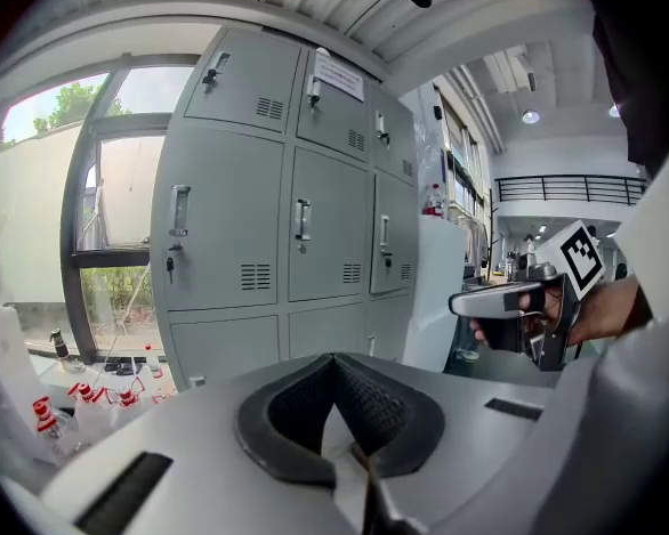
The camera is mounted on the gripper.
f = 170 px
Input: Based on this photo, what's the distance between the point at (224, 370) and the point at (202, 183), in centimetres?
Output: 45.3 cm.
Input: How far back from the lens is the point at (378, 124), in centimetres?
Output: 55.2 cm.
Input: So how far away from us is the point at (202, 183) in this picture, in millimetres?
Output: 297 mm.
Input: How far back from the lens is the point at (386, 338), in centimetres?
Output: 68.6 cm.
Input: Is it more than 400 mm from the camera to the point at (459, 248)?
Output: Yes.
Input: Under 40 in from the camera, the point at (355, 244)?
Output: Yes.
